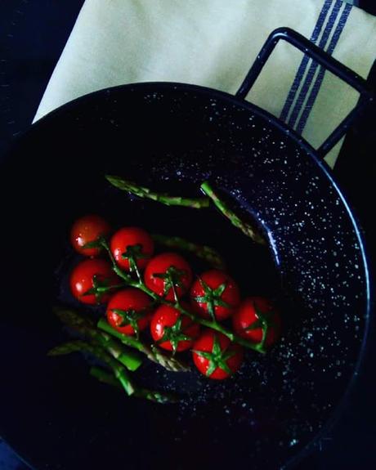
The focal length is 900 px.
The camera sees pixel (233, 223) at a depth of 56.4 centimeters.
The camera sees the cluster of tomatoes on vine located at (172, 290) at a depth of 53.7 centimeters.
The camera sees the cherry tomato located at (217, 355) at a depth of 51.4 centimeters.
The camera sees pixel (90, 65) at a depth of 55.4 centimeters.
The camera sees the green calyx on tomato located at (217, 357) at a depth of 51.4 centimeters.
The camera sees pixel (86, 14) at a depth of 55.1 centimeters.
